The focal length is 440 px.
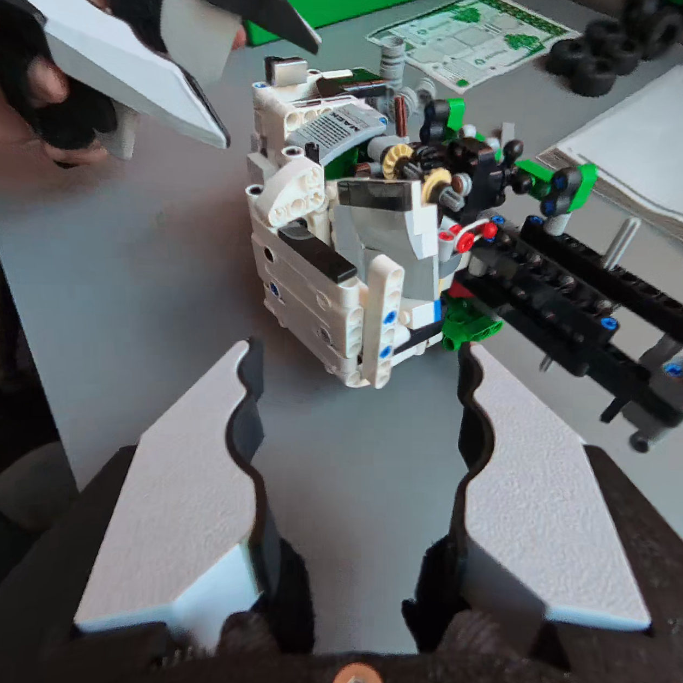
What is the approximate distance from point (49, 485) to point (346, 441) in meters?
0.28

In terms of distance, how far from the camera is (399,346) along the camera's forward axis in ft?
0.54

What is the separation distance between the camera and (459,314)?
0.20 metres

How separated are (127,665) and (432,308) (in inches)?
5.20

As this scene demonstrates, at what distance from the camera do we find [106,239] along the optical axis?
27.4cm

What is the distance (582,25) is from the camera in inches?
15.83

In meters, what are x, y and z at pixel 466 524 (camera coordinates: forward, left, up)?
(0.070, -0.021, -0.031)

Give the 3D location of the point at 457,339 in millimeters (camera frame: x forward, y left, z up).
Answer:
(198, -54, -1)

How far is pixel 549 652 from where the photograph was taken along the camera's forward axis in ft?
0.18

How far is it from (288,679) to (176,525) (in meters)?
0.03

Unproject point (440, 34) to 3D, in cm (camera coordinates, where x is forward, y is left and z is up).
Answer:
(40.4, -8.7, 25.8)

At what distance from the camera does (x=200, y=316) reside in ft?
0.77

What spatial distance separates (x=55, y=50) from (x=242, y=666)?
0.674ft

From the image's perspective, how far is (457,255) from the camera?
0.16 m

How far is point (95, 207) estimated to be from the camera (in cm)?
29.1

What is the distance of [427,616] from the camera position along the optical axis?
14.5cm
